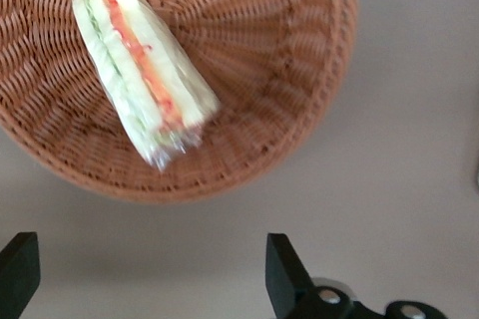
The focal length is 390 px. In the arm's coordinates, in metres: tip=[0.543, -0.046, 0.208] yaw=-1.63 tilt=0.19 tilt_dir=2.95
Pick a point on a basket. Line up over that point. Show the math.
Basket: at (260, 31)
Going straight down, the gripper lands at: (167, 154)
Error right in the image ≈ 0.073 m
Error up in the image ≈ 0.058 m
Image right, in the arm's axes = (cos(yaw), sin(yaw)) = (cos(-1.63), sin(-1.63)) = (-0.059, -0.998)
Image up, in the arm's axes = (-sin(yaw), cos(yaw)) = (0.998, -0.059)
Move = error right × image right + error up × image up = 0.073 × (-0.059, -0.998) + 0.058 × (0.998, -0.059) = (0.054, -0.076) m
New position = tip + move = (0.543, -0.046) + (0.054, -0.076) = (0.597, -0.122) m
Length of the move = √(0.054² + (-0.076)²) = 0.093 m
Lined up to begin with (within 0.02 m)? 0.093 ≥ 0.02, so no
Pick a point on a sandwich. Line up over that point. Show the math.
Sandwich: at (143, 77)
Going straight down, the gripper lands at: (167, 154)
Error right in the image ≈ -0.016 m
Error up in the image ≈ 0.043 m
Image right, in the arm's axes = (cos(yaw), sin(yaw)) = (cos(-1.63), sin(-1.63)) = (-0.059, -0.998)
Image up, in the arm's axes = (-sin(yaw), cos(yaw)) = (0.998, -0.059)
Move = error right × image right + error up × image up = -0.016 × (-0.059, -0.998) + 0.043 × (0.998, -0.059) = (0.044, 0.013) m
New position = tip + move = (0.543, -0.046) + (0.044, 0.013) = (0.587, -0.033) m
Length of the move = √(0.044² + 0.013²) = 0.046 m
Lined up to begin with (within 0.02 m)? 0.046 ≥ 0.02, so no
